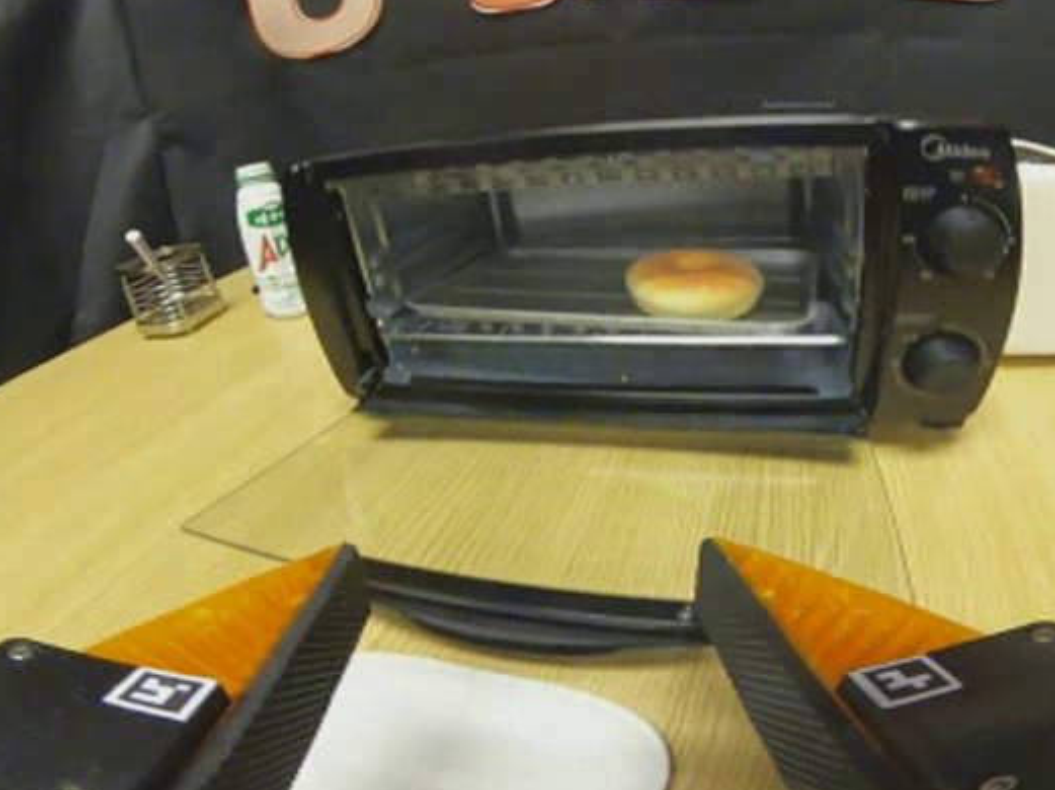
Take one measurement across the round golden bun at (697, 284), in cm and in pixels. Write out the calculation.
Real size ≈ 7.4 cm
Endpoints: (626, 280), (763, 288)
Apparent size = √((763 - 626)² + (288 - 280)²) = 137 px
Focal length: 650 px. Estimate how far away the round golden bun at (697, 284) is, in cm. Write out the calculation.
Depth = focal length · real size / apparent size = 650 · 7.4 / 137 = 35.1 cm
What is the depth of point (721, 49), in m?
0.718
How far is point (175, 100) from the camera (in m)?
1.047
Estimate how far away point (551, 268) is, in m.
0.452
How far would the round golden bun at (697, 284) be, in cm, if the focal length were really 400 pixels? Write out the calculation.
Depth = focal length · real size / apparent size = 400 · 7.4 / 137 = 21.6 cm
